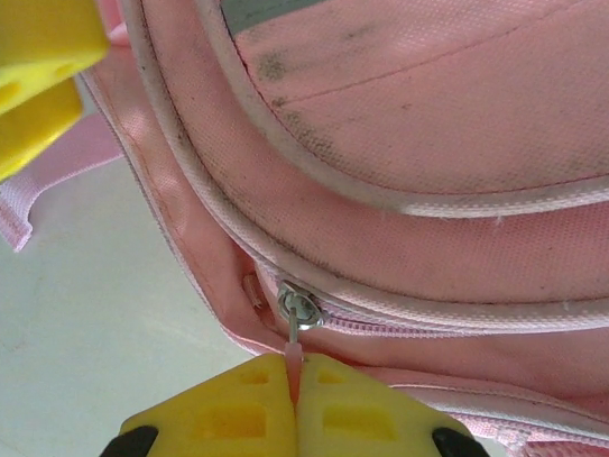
distance camera to point (248, 381) ... 8.0cm
sensor-to-point (16, 313) distance ... 22.0cm
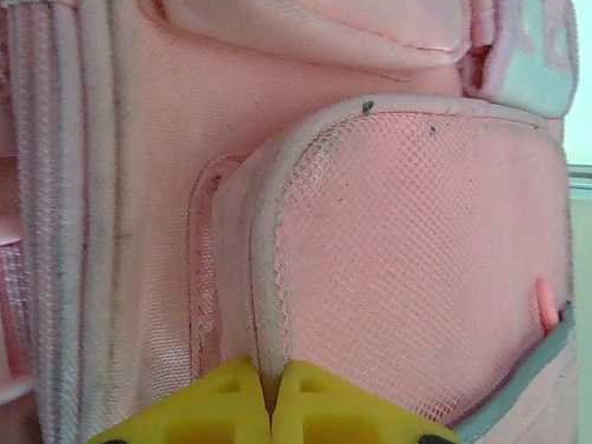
distance camera to point (186, 397) ... 7.5cm
sensor-to-point (319, 355) distance ... 10.9cm
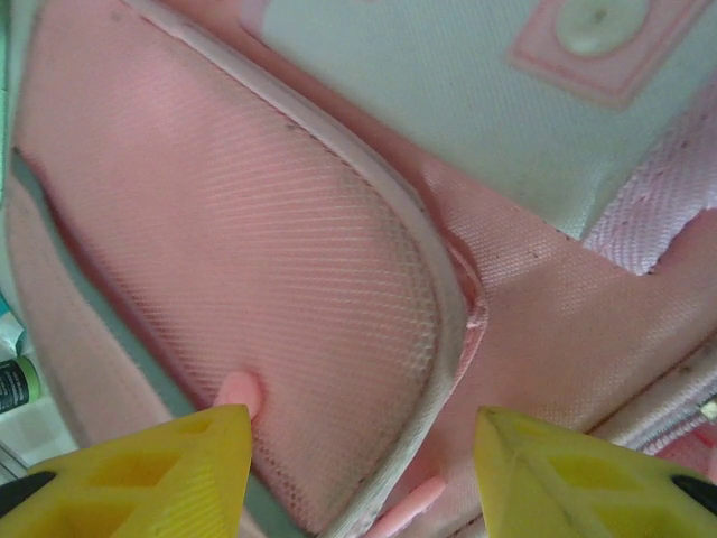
distance camera to point (388, 205) ... 9.5cm
sensor-to-point (447, 172) distance ... 9.9cm
